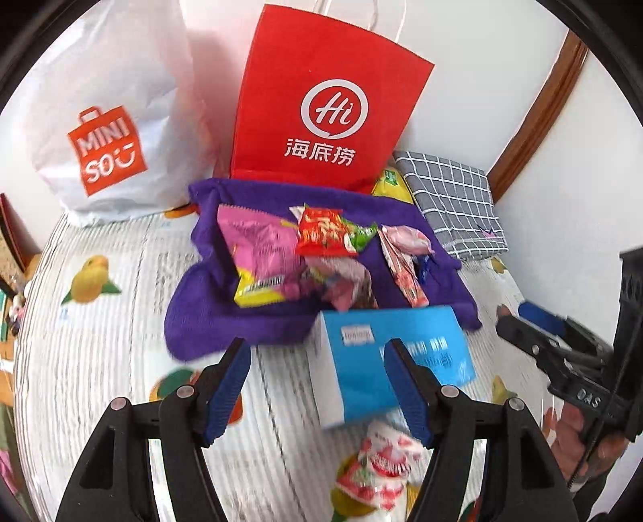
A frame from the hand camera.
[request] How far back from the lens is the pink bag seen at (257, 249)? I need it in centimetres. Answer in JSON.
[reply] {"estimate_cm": 22.9}
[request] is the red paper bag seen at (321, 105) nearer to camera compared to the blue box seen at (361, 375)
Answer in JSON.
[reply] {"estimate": false}
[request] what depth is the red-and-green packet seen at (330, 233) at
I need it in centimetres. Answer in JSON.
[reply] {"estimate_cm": 21.9}
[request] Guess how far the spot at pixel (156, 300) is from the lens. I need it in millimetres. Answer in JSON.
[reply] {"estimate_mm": 208}
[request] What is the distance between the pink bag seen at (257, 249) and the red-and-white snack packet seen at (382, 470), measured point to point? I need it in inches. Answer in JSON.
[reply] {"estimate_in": 9.1}
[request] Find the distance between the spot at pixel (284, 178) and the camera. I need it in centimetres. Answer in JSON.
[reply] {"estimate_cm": 32.3}
